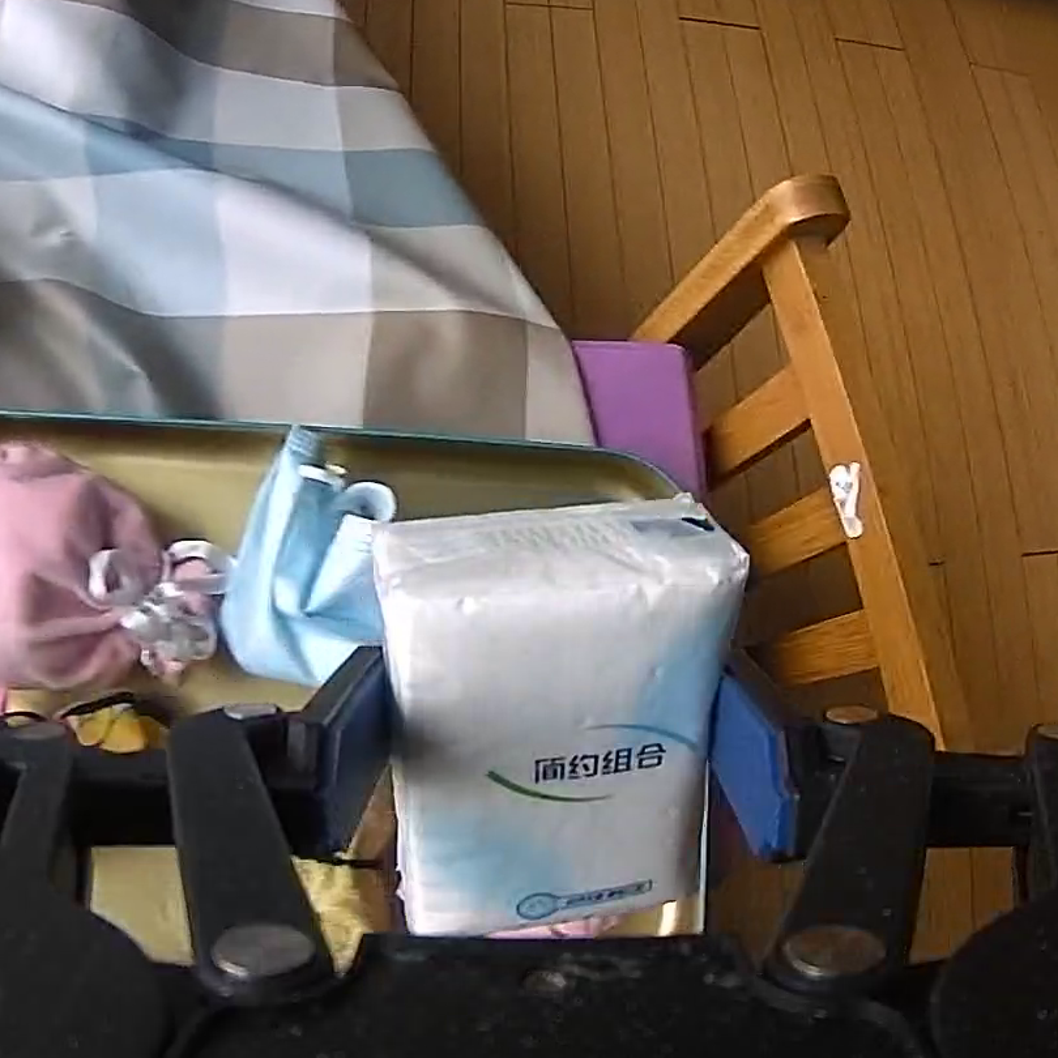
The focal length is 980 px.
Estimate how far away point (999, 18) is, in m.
1.065
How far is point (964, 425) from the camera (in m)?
0.871
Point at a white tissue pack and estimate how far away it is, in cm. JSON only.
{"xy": [558, 698], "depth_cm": 12.3}
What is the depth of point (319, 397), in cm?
36.8
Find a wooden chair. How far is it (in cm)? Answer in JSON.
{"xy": [806, 423], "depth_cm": 35.5}
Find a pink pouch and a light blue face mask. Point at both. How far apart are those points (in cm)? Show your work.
Pink pouch: at (35, 580), depth ≈ 27.4 cm
Light blue face mask: at (297, 593), depth ≈ 28.1 cm
Offset across the image ≈ 8.6 cm
Depth offset = 28.1 − 27.4 = 0.7 cm
Total distance = √(offset across the image² + depth offset²) = √(8.6² + 0.7²) = 8.6 cm
